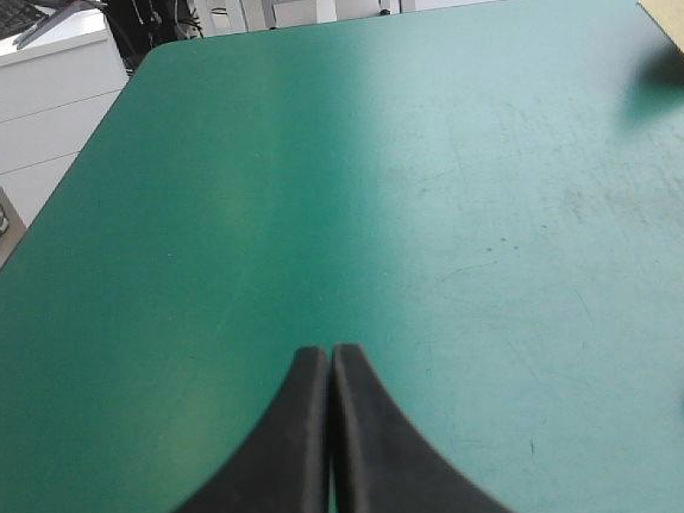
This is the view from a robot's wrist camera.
Work out how far the spot at (245, 118) is from the spot at (121, 401). Give it in mm. A rough figure will do.
324
Work out how far the spot at (69, 307) is from the spot at (526, 324). Give it in mm. A rough figure will do.
300
Work out how far the spot at (115, 204) is from the spot at (408, 304). Give it in mm. A rough figure will do.
275
